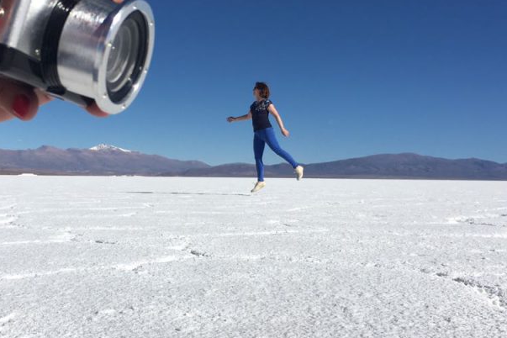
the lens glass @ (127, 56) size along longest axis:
0.05 m.
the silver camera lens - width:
0.05 m.
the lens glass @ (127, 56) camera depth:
0.33 m.
